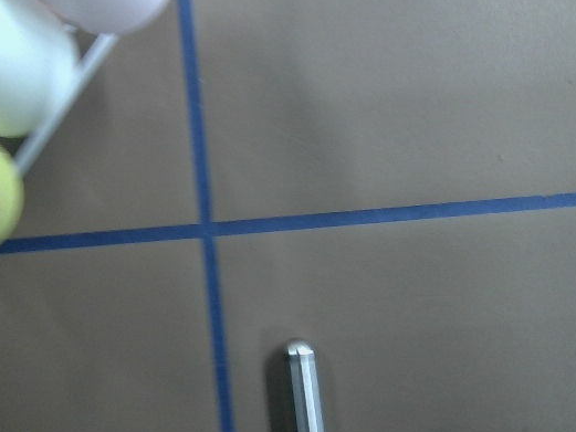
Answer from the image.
In camera coordinates, the spot at (351, 265) has a depth of 0.358 m.
The spot at (43, 203) appears at a camera distance of 0.345 m.
Going straight from the spot at (353, 375) to the spot at (351, 265) covers 0.076 m.
A straight line from the spot at (43, 203) to the spot at (63, 255) would be 0.038 m long.
The actual distance between the spot at (213, 375) and the spot at (259, 343) is close to 0.038 m.
The z-distance from the camera to the spot at (259, 343) is 0.354 m.
The depth at the spot at (353, 375) is 0.357 m.
